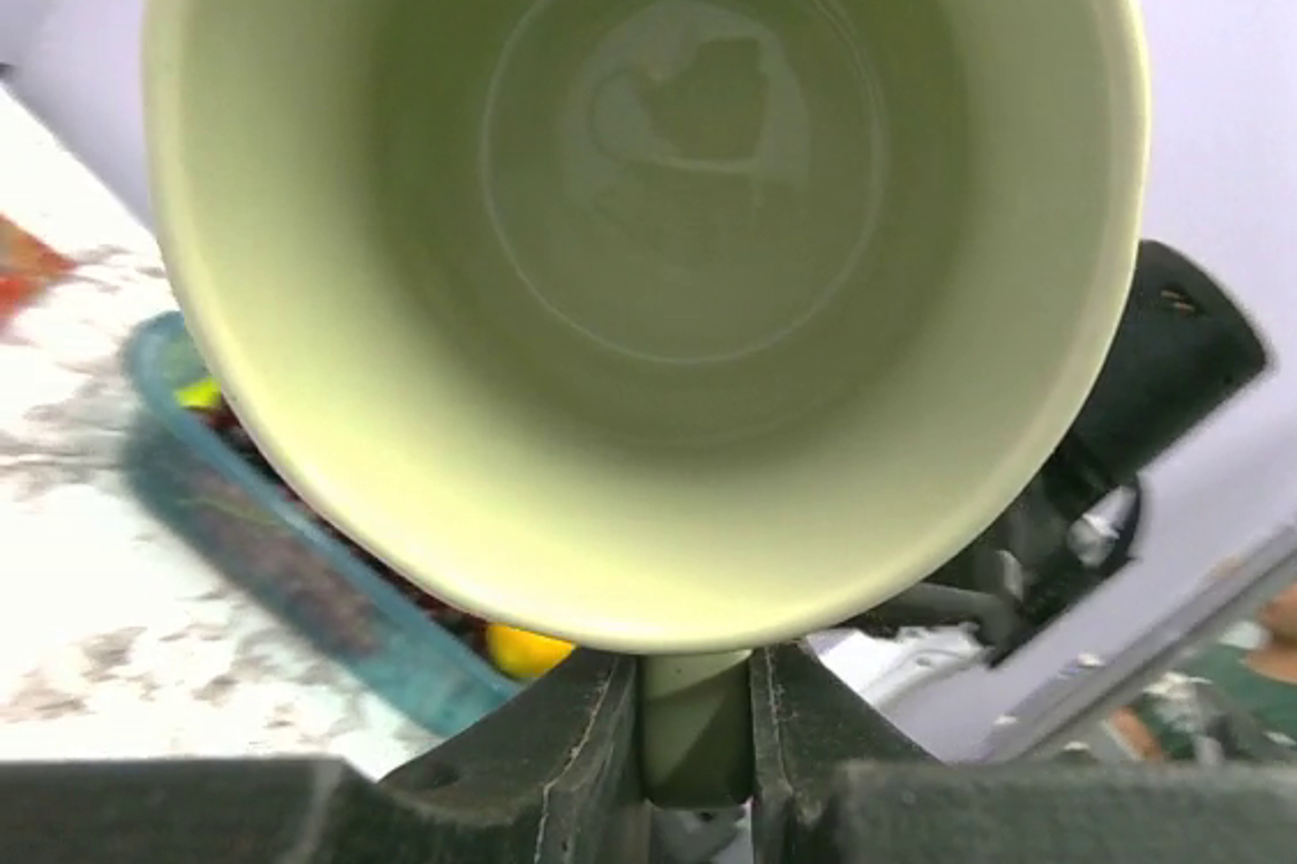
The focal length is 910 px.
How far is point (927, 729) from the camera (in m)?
0.83
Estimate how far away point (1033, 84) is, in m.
0.09
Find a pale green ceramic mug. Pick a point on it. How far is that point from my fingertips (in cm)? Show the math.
Where the fingertips would meet: pixel (704, 609), depth ≈ 14.9 cm
Pale green ceramic mug: pixel (662, 282), depth ≈ 14.6 cm
Ahead = object depth - fingertip depth = 14.6 - 14.9 = -0.3 cm
Right of the fingertips ≈ -0.7 cm
Down from the fingertips ≈ -5.3 cm
Total distance = √(ahead² + right² + down²) = √((-0.3)² + (-0.7)² + (-5.3)²) = 5.4 cm
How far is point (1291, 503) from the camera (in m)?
0.73
